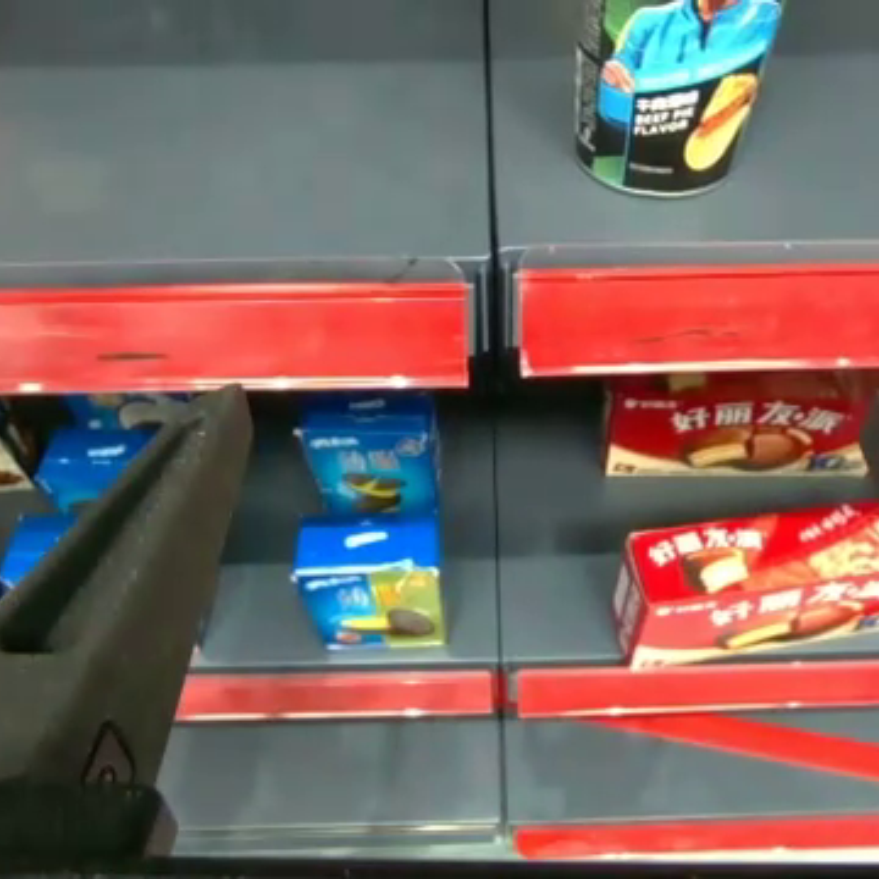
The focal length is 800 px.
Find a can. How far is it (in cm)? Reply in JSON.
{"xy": [672, 52], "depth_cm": 27.0}
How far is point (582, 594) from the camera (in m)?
0.691
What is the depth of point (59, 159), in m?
0.336
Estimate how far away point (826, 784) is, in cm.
97.8
